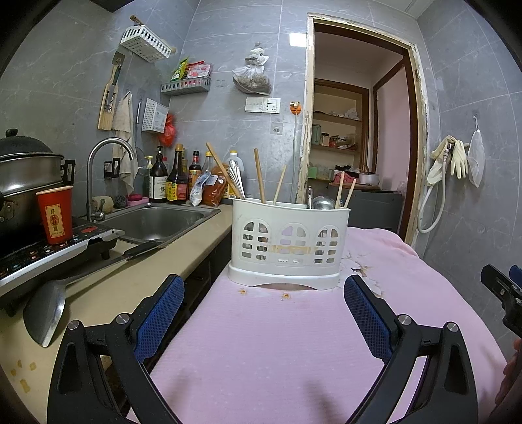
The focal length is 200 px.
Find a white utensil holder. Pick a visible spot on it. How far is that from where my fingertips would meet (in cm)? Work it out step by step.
Where the fingertips would meet: pixel (261, 272), depth ≈ 13.1 cm
White utensil holder: pixel (289, 243), depth ≈ 28.2 cm
Forward = object depth - fingertip depth = 28.2 - 13.1 = 15.1 cm
Right of the fingertips ≈ 3.9 cm
Down from the fingertips ≈ -0.2 cm
Total distance = √(forward² + right² + down²) = √(15.1² + 3.9² + (-0.2)²) = 15.6 cm
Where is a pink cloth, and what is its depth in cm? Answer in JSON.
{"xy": [277, 352], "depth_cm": 17.4}
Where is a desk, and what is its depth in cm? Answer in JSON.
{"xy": [97, 293], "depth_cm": 19.6}
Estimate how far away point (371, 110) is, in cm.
180.4
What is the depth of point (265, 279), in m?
0.293
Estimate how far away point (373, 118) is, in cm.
178.7
